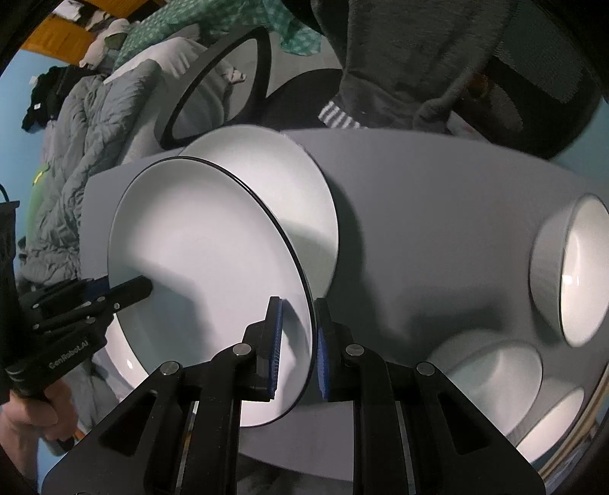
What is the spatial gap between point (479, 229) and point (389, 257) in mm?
77

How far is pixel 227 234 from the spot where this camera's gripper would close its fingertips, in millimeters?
59

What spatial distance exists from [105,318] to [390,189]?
223 mm

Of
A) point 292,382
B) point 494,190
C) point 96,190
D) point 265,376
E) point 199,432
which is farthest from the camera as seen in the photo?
point 96,190

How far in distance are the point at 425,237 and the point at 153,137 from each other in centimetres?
83.7

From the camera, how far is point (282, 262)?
4.57 inches

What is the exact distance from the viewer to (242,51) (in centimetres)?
91.3

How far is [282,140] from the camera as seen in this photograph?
0.15 meters

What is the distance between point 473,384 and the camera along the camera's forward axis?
13.5 centimetres

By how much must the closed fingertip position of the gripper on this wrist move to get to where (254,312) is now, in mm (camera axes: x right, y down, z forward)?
(-25, 2, 5)

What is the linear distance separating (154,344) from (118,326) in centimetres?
17.9

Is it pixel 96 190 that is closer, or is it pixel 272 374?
pixel 272 374

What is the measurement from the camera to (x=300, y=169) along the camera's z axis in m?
0.14

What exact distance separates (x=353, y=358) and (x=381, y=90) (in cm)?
39.8

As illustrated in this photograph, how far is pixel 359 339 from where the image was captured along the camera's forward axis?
0.17m

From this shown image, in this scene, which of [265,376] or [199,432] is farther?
[265,376]

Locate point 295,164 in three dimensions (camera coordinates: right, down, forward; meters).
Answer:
(0.000, -0.053, 0.144)

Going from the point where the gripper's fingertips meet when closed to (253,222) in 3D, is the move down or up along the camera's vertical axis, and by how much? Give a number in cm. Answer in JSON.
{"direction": "up", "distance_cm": 4.9}

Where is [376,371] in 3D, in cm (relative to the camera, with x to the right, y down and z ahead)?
(2.6, 3.9, 6.4)

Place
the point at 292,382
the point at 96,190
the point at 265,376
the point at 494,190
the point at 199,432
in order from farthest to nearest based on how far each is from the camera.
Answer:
the point at 96,190 → the point at 494,190 → the point at 292,382 → the point at 265,376 → the point at 199,432

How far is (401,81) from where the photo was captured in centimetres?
26.0

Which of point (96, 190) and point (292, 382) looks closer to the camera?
point (292, 382)

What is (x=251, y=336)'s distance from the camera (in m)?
0.09

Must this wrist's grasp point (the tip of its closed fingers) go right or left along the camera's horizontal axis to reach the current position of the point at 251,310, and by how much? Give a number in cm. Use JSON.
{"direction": "left", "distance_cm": 2.7}

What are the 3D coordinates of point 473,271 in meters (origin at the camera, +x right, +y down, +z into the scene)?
(0.133, 0.018, 0.139)

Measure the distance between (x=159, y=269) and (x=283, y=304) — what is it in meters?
0.10

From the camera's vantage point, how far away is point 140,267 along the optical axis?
153mm
